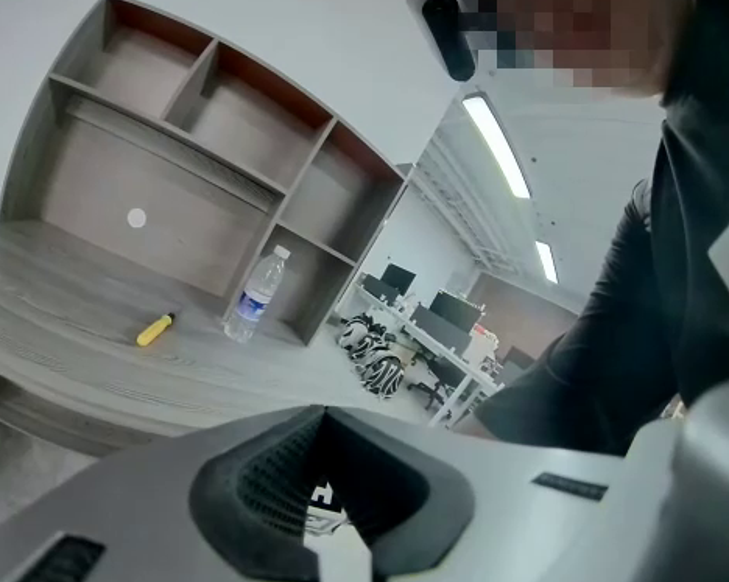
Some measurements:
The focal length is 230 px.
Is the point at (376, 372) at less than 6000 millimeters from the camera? yes
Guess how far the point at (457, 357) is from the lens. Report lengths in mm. It's about 2311 millimeters away.
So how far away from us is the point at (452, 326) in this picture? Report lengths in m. Depth: 2.518 meters.
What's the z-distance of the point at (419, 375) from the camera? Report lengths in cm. Estimated at 370.1 centimeters.
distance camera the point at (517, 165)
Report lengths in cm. About 173.5 centimeters.
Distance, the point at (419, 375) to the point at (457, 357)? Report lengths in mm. About 1558 millimeters, straight-line.
